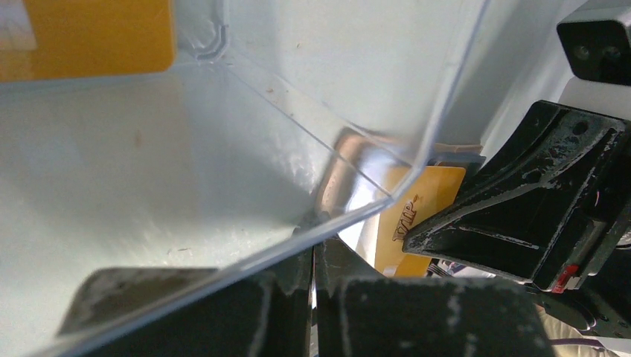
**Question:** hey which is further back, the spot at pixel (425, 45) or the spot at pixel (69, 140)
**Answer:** The spot at pixel (425, 45)

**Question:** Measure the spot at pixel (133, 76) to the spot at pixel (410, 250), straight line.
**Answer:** Roughly 6.5 inches

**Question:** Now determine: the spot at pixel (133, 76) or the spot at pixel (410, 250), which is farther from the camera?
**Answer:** The spot at pixel (410, 250)

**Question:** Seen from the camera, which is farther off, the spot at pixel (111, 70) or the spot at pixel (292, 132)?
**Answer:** The spot at pixel (292, 132)

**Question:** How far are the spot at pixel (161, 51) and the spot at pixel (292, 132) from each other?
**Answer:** Roughly 2.1 inches

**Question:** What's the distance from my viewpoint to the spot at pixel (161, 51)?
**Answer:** Roughly 2.6 inches

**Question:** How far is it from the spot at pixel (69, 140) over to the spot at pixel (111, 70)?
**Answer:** Roughly 0.9 inches

